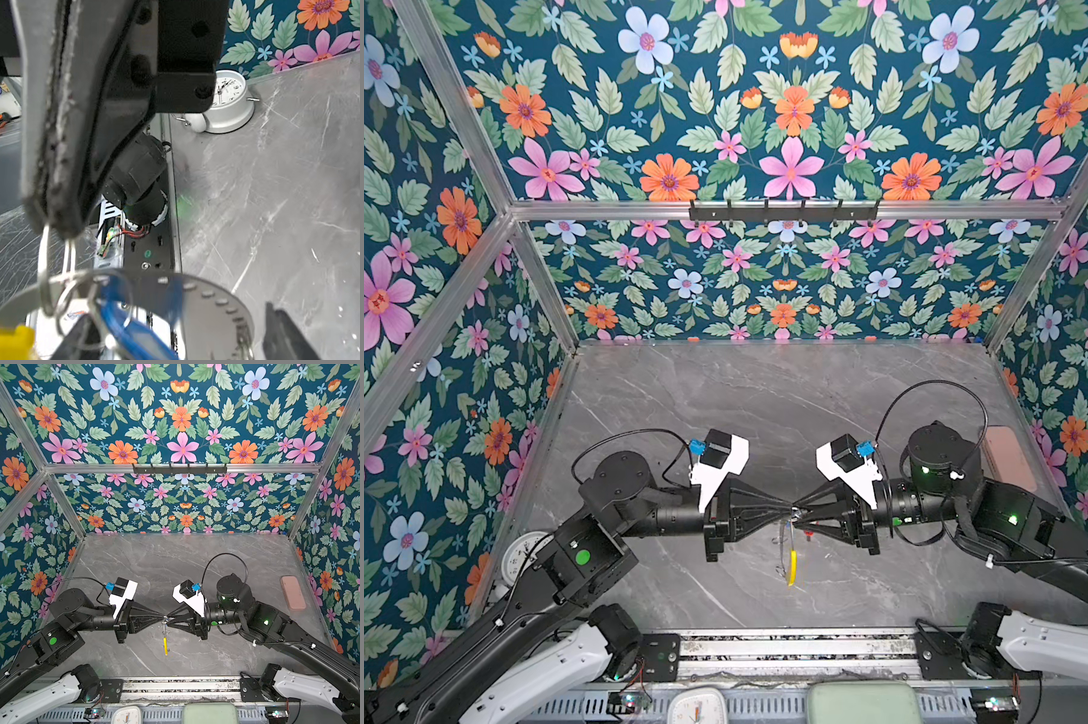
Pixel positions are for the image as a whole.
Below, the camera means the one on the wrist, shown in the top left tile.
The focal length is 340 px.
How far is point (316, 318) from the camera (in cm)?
37.8
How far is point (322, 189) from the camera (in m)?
0.49
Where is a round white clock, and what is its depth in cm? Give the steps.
Pixel: (229, 100)
Edge pixels: (200, 132), (245, 81)
Span in the image = sqrt((245 - 200)^2 + (132 - 81)^2) = 68 px
Physical span ≈ 11.7 cm
Distance from the camera = focal length * physical span / span in the image = 340 * 11.7 / 68 = 58.5 cm
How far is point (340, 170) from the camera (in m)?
0.50
